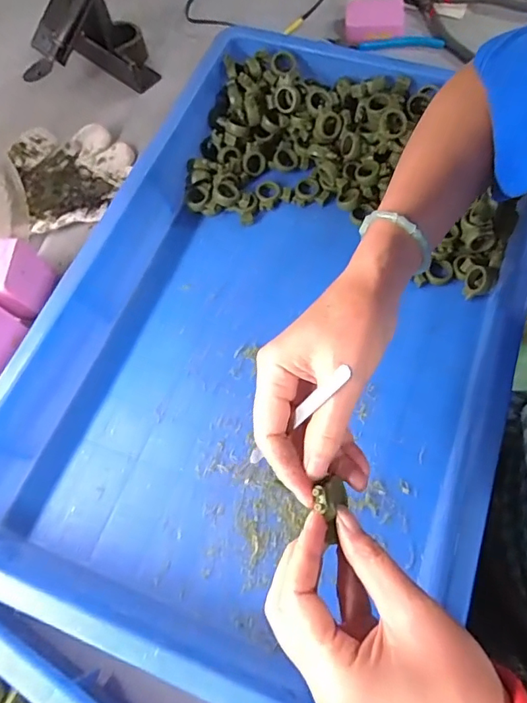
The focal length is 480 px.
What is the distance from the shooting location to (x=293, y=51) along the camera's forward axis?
498mm

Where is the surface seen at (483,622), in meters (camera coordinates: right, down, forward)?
(0.200, 0.240, 0.428)

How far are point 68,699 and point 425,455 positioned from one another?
29.5 centimetres

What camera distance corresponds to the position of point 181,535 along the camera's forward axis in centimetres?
40.9

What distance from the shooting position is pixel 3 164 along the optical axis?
49.2 centimetres

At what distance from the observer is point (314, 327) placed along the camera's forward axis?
0.910 ft

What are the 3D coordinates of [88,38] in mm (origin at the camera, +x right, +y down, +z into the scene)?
(-215, -394, 596)

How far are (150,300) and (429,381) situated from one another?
11.10 inches

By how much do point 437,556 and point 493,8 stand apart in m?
0.673

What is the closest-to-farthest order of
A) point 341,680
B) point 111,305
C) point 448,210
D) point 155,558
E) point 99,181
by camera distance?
point 341,680 → point 448,210 → point 155,558 → point 111,305 → point 99,181

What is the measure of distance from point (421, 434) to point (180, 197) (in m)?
0.344

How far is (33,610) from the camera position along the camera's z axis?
1.100ft

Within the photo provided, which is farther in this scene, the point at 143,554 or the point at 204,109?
the point at 204,109

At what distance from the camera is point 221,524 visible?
15.91 inches

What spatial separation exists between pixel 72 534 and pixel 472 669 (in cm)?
31.7

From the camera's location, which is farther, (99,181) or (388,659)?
(99,181)

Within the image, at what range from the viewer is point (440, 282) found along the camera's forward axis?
0.446 m

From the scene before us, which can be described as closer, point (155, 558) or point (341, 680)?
point (341, 680)

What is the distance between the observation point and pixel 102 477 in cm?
43.3

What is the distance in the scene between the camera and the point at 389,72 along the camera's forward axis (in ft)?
1.558

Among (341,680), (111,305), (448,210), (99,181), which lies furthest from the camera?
(99,181)

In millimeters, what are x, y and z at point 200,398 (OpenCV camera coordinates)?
(-54, 40, 447)

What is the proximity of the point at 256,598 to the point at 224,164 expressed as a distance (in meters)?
0.408
